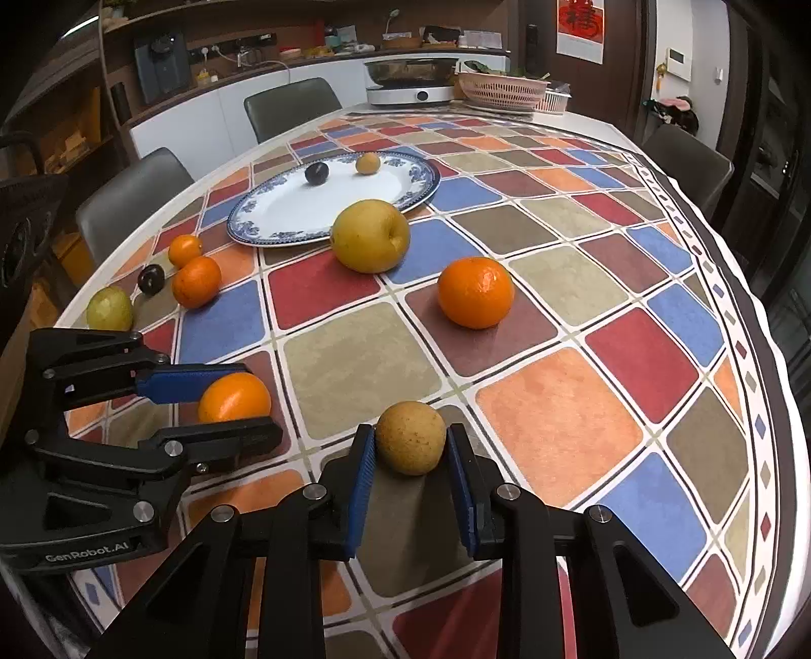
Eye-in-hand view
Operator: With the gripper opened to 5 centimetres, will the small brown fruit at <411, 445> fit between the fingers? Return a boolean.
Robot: true
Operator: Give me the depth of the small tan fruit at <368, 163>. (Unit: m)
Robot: About 0.293 metres.
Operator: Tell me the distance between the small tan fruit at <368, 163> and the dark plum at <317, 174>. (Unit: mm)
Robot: Just about 57 millimetres.
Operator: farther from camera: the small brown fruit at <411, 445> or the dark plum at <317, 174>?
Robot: the dark plum
